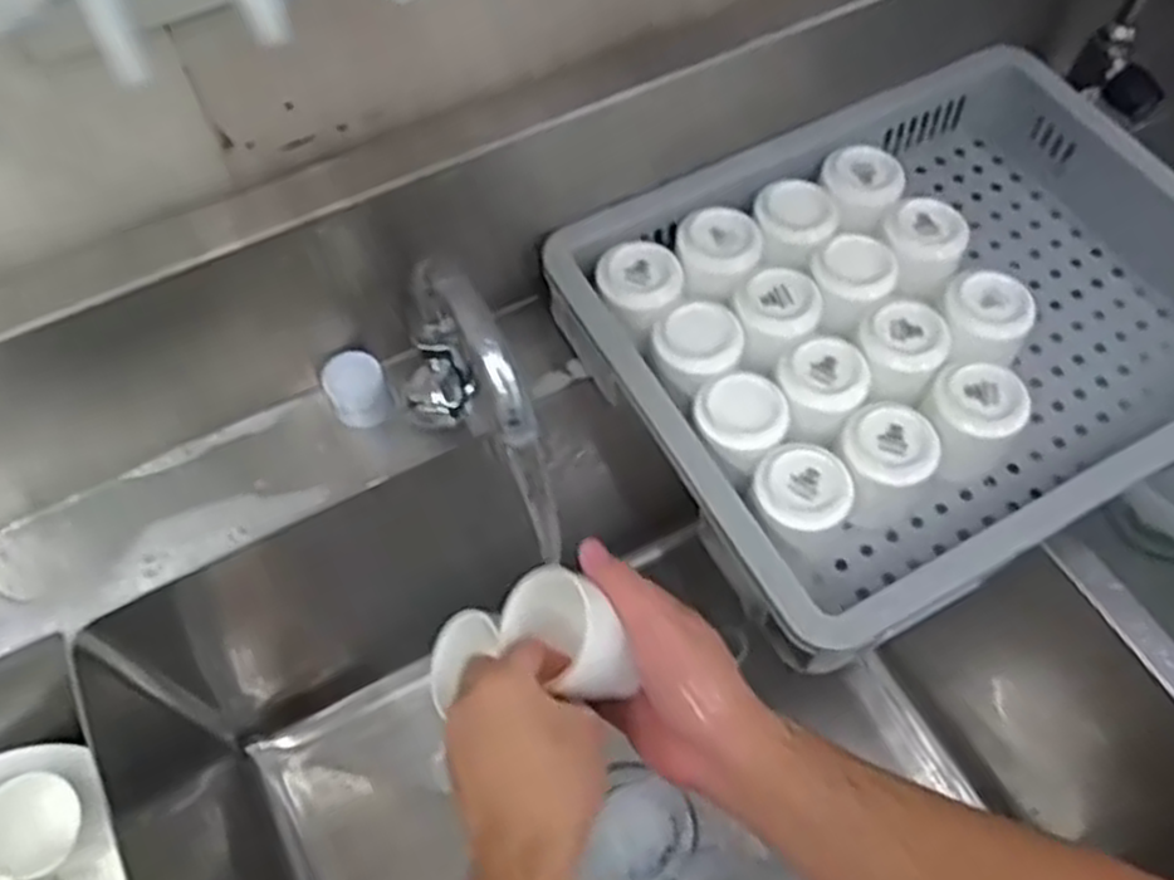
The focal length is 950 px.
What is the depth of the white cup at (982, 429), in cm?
65.8
